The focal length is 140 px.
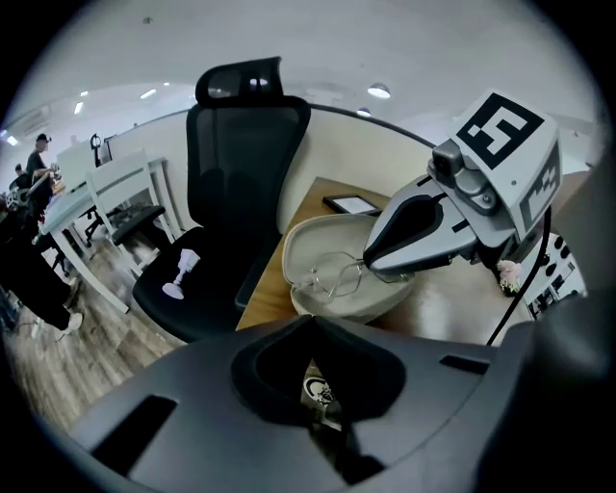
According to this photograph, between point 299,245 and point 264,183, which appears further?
point 264,183

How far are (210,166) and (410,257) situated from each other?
685mm

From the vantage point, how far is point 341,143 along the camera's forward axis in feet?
1.59

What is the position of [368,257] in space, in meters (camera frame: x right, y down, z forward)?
(0.064, 0.014, 0.154)

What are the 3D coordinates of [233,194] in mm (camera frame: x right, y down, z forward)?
(-304, -196, 517)

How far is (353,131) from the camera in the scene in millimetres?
447

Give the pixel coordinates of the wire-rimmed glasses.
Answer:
[332, 280]

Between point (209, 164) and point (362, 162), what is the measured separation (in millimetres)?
609

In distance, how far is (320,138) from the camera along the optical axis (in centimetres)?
48.4

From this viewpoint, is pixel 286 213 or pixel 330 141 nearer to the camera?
pixel 330 141

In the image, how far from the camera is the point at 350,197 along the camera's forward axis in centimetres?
43.6

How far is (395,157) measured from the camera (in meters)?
0.47

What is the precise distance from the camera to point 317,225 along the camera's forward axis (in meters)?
0.18

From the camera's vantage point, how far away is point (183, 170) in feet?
2.18

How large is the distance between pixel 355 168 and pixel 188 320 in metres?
0.81

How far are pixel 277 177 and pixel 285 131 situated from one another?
0.514 feet

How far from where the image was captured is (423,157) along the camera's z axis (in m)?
0.44

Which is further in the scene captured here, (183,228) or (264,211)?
(183,228)
